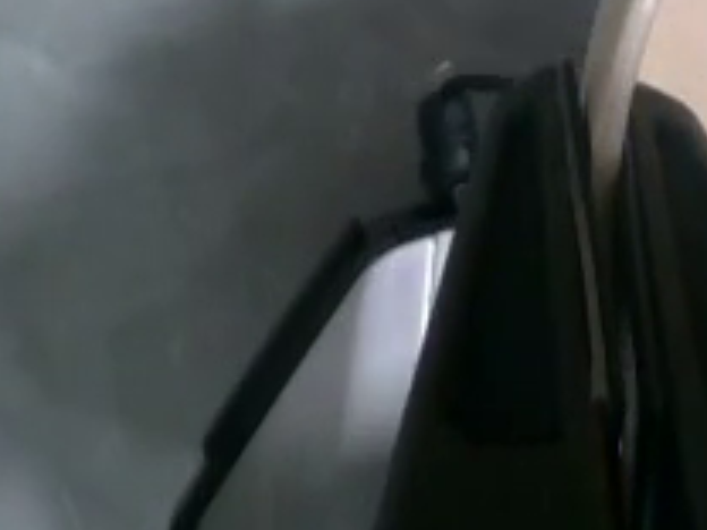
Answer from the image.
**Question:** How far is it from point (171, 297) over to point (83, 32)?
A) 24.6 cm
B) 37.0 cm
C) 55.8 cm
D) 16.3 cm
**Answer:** D

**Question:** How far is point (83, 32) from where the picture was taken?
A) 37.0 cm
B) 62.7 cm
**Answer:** B

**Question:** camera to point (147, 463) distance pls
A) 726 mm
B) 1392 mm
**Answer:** A

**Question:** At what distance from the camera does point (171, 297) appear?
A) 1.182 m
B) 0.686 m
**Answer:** B

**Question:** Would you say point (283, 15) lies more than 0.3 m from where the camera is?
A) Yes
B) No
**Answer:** A

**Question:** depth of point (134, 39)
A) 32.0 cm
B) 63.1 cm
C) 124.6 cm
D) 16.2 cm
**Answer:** B

